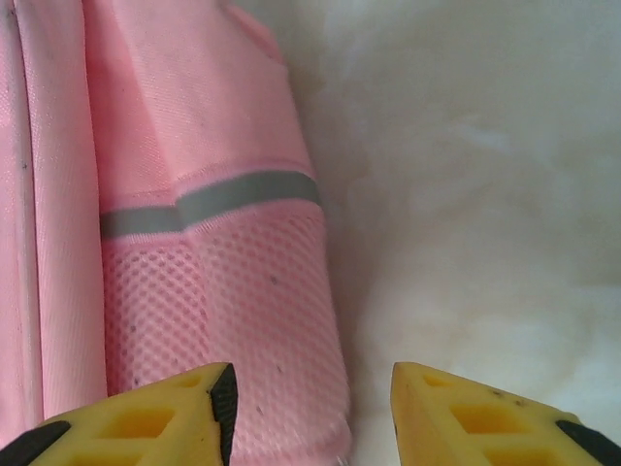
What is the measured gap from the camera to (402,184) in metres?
0.141

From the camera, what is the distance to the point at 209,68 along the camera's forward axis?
0.134 m

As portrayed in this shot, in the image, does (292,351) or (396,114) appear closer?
(292,351)

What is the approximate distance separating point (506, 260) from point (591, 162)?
0.038 metres

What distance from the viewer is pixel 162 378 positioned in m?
0.117

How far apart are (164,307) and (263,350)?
0.036 meters

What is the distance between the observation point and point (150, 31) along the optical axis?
140mm

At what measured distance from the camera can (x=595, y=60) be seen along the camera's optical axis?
11.3 cm

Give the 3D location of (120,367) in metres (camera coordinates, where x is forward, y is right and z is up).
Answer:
(0.120, -0.060, -0.041)

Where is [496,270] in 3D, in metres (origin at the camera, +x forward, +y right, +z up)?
(0.126, 0.061, -0.011)

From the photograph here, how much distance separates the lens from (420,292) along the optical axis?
0.450ft

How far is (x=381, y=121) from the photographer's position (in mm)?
145

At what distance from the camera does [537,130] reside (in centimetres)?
12.0

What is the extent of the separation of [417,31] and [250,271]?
0.105 m

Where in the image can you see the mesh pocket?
(213,311)

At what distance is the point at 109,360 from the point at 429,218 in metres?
0.118

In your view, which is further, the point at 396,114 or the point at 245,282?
the point at 396,114

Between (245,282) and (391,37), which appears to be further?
(391,37)
